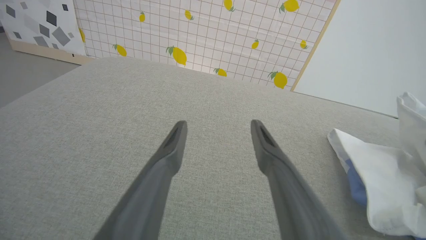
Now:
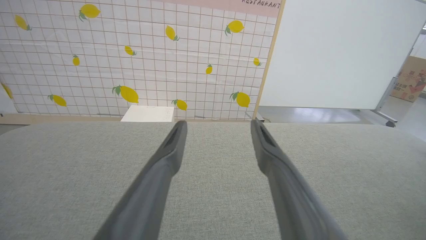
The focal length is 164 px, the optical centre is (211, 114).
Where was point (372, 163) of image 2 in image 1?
[391, 138]
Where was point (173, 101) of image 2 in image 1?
[215, 69]
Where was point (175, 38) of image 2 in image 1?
[231, 9]
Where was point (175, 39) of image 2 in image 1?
[230, 10]
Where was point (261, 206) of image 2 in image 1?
[292, 133]
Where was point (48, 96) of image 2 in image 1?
[113, 45]
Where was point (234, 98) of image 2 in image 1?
[272, 77]
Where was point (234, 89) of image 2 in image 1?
[274, 68]
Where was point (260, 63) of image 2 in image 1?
[306, 46]
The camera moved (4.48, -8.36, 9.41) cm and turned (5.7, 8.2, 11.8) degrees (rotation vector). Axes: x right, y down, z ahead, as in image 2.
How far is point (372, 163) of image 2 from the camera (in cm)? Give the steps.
In image 1: (391, 138)
Lens distortion: too large to triangulate
Depth by eye ~ 30.4 cm
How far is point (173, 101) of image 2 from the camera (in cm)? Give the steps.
In image 1: (215, 69)
Lens distortion: small
Without the rotation = (215, 69) rotated by (-5.7, -8.2, -11.8) degrees = (184, 88)
Shift in y = 88 - 101 = -13 px
Pixels from centre = 88 - 114 = -26 px
Depth = (focal length * move down - pixels from centre * move ahead) / shift = (164 * (-8.36) - (-26) * 9.41) / (-13) = (-1371.04 - (-244.66)) / (-13) = -1126.38 / (-13) = 86.6 cm
